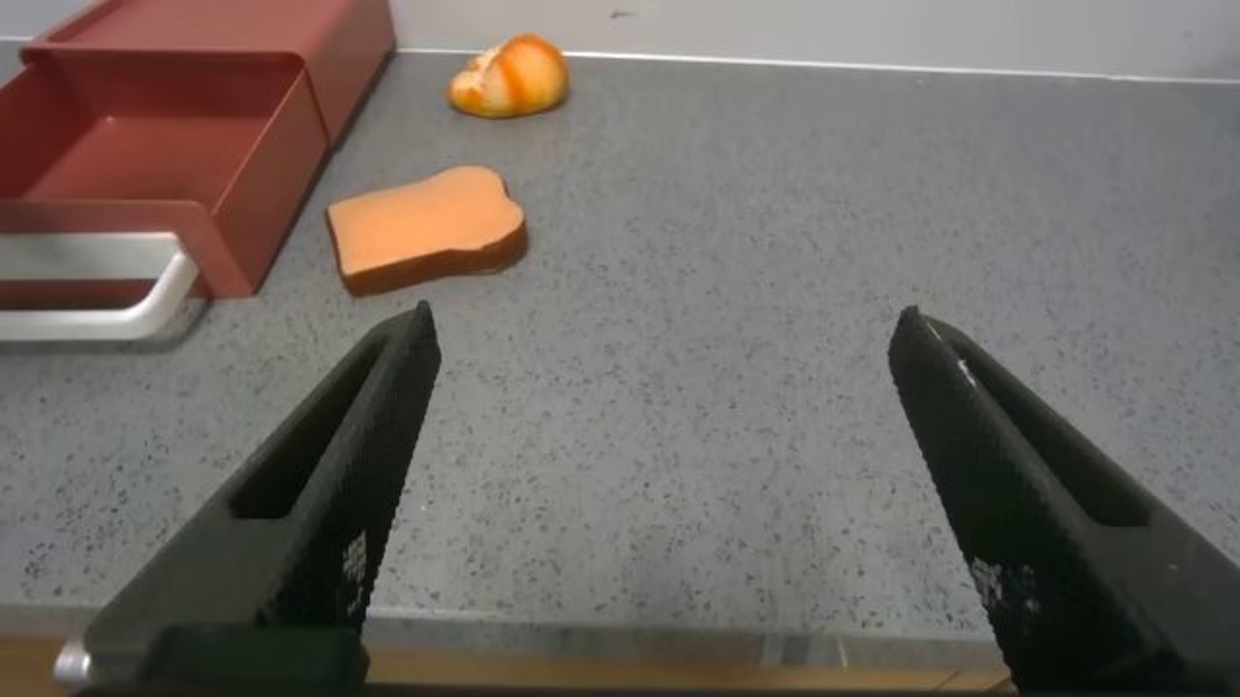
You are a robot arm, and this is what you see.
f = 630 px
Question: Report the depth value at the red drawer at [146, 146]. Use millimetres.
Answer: about 477 millimetres

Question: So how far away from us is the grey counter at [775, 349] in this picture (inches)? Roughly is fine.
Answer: about 14 inches

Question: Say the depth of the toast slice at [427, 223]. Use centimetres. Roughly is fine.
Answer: about 39 centimetres

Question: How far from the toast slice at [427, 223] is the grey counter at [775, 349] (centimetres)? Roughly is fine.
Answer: about 22 centimetres

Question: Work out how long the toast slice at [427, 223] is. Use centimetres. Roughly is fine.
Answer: about 11 centimetres

